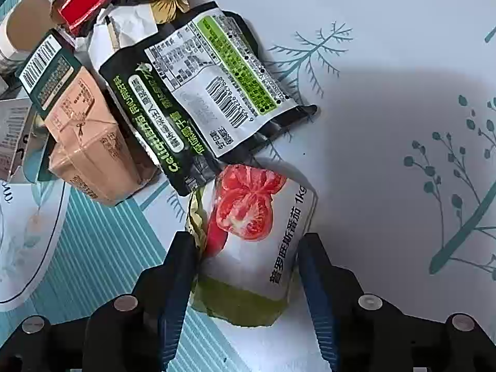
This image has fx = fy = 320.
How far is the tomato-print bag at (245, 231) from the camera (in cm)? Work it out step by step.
Actual size: about 5.8 cm
Endpoints: (220, 318), (263, 169)
Apparent size = sqrt((263 - 220)^2 + (318 - 169)^2) = 155 px
Depth = focal length * actual size / apparent size = 320 * 5.8 / 155 = 12.0 cm
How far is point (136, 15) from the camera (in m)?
0.151
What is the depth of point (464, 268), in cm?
10.7
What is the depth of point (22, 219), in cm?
18.7
